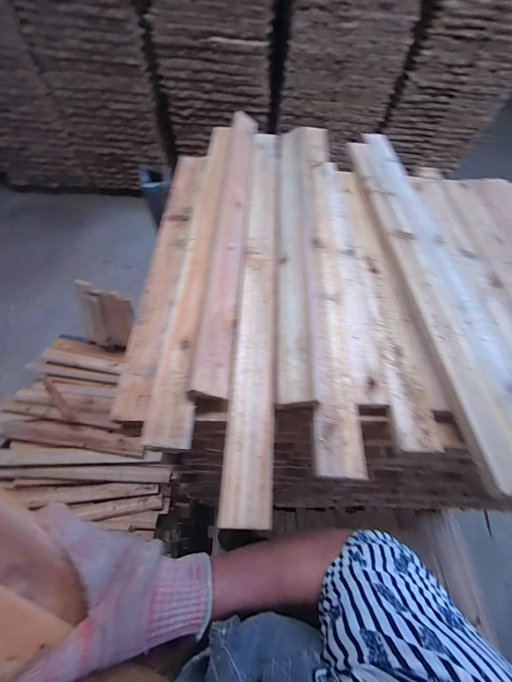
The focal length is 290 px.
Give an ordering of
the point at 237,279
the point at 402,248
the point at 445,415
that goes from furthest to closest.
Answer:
the point at 402,248
the point at 237,279
the point at 445,415

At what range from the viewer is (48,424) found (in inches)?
37.87

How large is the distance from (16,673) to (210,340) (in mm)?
288

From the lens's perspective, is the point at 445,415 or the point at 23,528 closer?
the point at 23,528

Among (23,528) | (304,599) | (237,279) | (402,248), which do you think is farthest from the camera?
(402,248)

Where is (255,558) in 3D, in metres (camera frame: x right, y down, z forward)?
(-0.001, 0.227, 0.306)

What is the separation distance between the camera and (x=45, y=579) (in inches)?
9.55

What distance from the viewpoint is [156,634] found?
247 millimetres

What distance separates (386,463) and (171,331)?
430mm

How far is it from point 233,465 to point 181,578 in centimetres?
12.5

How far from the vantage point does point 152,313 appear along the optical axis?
1.215 ft

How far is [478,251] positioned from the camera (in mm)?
463

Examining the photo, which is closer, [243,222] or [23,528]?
[23,528]

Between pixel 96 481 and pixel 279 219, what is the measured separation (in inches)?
38.31

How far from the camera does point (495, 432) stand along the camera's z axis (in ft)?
0.954

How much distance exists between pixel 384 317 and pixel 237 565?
1.082 ft

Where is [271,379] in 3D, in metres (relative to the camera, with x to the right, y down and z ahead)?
(0.016, 0.040, 0.306)

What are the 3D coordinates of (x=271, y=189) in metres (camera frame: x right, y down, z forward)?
(0.025, -0.252, 0.489)

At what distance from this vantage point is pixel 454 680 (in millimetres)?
141

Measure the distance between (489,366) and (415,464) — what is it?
238 millimetres

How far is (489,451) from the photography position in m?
0.281

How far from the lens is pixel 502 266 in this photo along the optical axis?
0.446 meters

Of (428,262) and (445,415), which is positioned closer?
(445,415)
